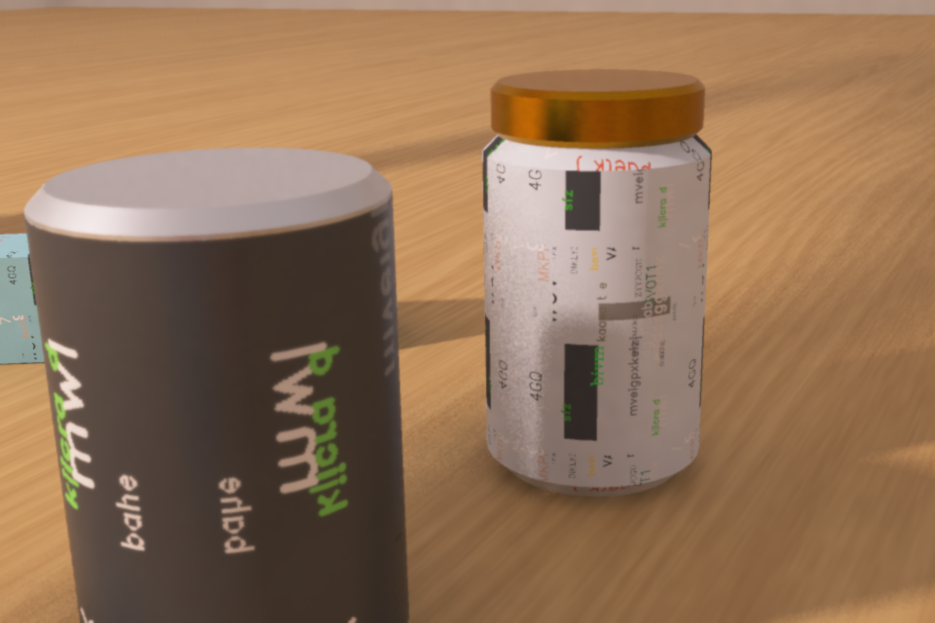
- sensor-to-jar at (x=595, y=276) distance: 31 cm
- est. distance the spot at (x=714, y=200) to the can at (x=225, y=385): 55 cm
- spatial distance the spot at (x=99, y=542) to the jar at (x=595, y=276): 15 cm
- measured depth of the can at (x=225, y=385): 21 cm
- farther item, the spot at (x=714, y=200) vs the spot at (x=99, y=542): the spot at (x=714, y=200)
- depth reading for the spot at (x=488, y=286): 34 cm
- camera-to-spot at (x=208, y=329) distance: 21 cm
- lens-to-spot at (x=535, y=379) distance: 33 cm
